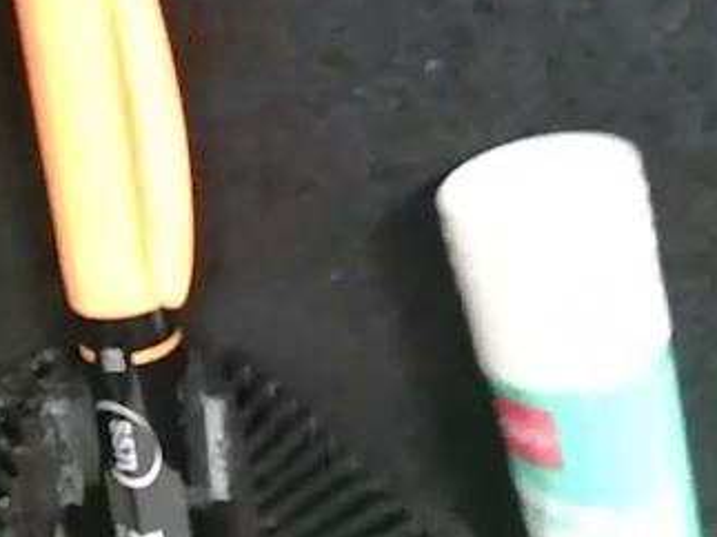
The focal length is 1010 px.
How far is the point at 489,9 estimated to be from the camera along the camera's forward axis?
0.113 meters

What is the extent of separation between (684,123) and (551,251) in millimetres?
29

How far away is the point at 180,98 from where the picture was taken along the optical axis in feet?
0.361

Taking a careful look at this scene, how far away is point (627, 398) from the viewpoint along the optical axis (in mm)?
113

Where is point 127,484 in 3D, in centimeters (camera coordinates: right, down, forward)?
(-2.7, 2.5, 11.5)

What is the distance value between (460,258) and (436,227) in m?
0.011

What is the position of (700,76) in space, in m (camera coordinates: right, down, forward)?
(0.038, -0.022, 0.121)

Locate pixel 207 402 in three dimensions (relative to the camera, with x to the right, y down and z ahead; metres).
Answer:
(-0.017, 0.015, 0.114)

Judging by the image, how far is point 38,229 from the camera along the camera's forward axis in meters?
0.114

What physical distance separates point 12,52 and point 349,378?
0.188 feet

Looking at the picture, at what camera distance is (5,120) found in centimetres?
10.8

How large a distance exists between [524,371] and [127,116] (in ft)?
0.167

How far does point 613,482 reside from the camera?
0.117 meters

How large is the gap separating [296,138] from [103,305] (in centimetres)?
2.9

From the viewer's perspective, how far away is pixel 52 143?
10.3cm

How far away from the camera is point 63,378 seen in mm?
112

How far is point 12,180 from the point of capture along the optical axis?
111mm

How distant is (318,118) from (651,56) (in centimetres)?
3.8
